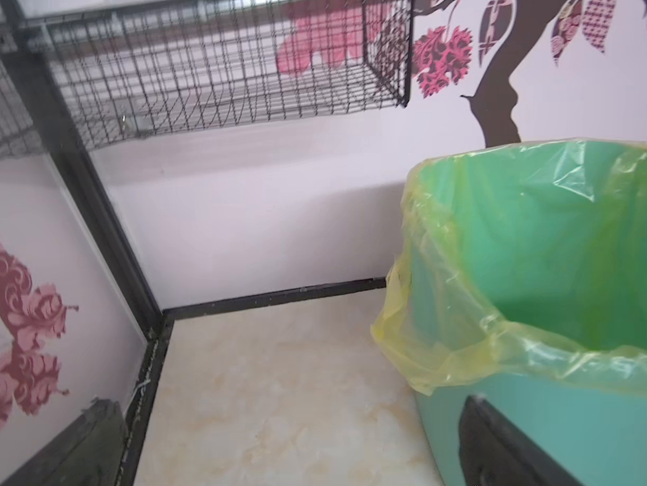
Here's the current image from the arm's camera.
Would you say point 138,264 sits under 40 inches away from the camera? yes
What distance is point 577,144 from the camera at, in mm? Somewhere near 343 millimetres.
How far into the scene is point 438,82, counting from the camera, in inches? Around 18.6 inches.
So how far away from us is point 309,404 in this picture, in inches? Somewhere near 18.0 inches.
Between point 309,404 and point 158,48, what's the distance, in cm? Just about 43.5 centimetres.
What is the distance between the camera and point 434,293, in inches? 9.7 inches from the camera.
